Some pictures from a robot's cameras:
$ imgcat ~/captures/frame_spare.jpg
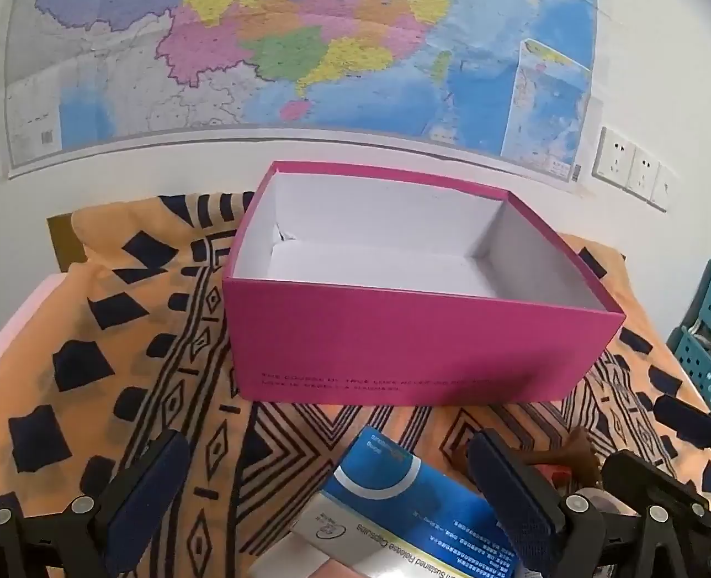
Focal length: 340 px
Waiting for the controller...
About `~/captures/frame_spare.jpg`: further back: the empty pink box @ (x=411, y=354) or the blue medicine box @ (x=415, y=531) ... empty pink box
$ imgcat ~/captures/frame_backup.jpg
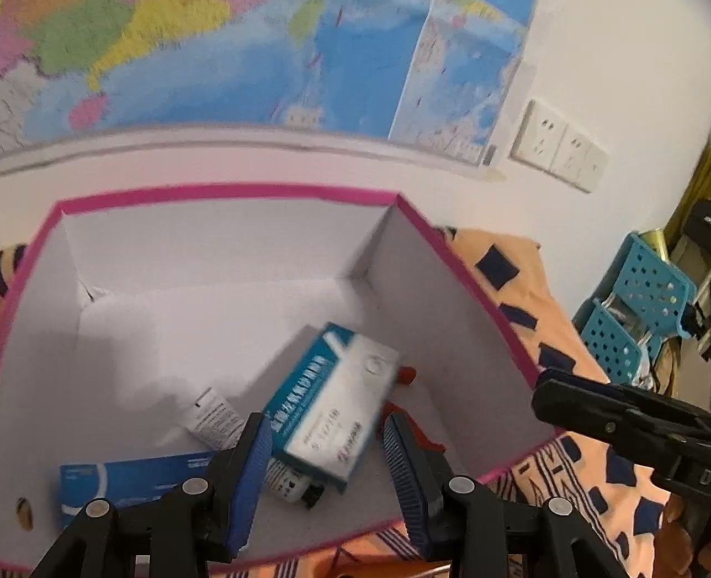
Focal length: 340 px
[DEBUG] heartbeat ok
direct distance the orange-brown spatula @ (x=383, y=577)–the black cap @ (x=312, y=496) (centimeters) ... 6.9
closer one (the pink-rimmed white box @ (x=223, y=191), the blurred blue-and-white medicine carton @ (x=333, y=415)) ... blurred blue-and-white medicine carton
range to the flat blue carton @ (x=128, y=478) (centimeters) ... 13.3
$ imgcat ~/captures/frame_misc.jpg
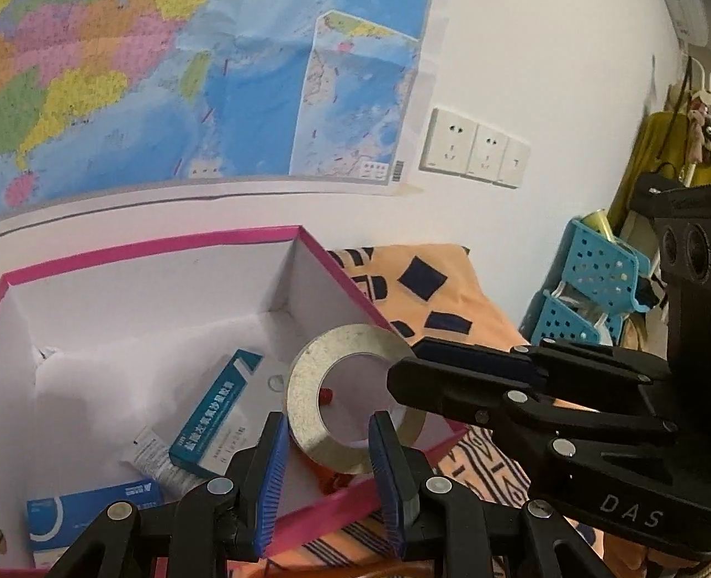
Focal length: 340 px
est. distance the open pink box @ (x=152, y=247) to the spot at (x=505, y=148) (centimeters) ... 51.0
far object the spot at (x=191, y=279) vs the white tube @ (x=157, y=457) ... spot at (x=191, y=279)
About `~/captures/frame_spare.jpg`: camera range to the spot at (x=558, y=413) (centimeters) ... 25.2
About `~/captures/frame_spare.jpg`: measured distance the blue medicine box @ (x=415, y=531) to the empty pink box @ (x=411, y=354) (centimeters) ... 10.9
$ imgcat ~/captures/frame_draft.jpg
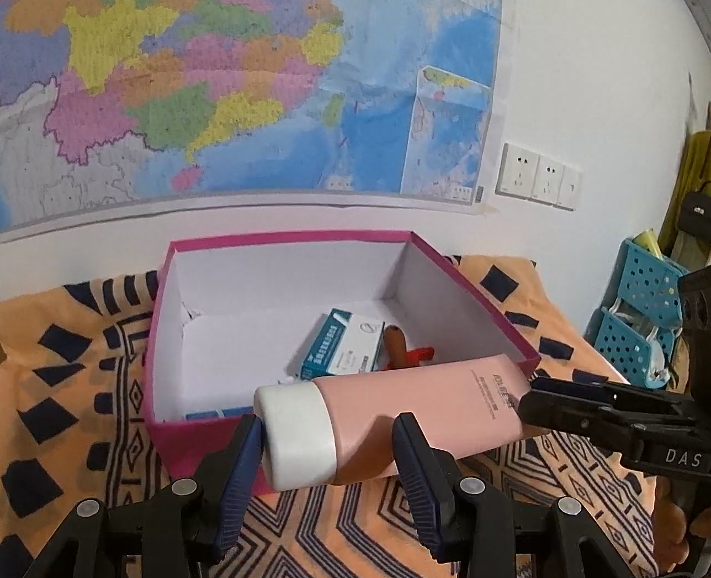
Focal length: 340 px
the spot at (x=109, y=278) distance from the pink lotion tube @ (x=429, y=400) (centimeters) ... 39.2
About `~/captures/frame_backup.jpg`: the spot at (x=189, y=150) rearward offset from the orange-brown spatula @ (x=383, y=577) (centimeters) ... 10.4
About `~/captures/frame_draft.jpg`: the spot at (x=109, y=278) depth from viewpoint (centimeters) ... 33.8
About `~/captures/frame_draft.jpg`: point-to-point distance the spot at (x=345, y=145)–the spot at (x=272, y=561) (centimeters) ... 42.8
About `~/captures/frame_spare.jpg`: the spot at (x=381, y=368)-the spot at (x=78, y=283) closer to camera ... spot at (x=381, y=368)
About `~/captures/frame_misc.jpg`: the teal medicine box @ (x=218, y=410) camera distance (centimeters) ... 22.1
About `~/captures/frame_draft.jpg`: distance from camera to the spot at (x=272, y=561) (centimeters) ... 17.1
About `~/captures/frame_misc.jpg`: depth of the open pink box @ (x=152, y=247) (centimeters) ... 25.1
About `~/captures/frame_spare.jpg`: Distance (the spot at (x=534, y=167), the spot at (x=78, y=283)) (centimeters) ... 62.4
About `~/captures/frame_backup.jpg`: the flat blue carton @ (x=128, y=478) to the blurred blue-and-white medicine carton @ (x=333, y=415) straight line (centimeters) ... 13.0
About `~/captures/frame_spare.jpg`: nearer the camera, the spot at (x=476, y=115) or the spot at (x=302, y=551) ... spot at (x=302, y=551)
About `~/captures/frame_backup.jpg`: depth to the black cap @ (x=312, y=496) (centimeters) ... 17.8
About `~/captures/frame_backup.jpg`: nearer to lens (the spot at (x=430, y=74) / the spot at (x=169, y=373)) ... spot at (x=169, y=373)
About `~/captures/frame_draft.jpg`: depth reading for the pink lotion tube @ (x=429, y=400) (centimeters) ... 14.0
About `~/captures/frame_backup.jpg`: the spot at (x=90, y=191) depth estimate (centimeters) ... 22.3
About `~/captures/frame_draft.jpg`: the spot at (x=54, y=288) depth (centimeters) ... 30.3
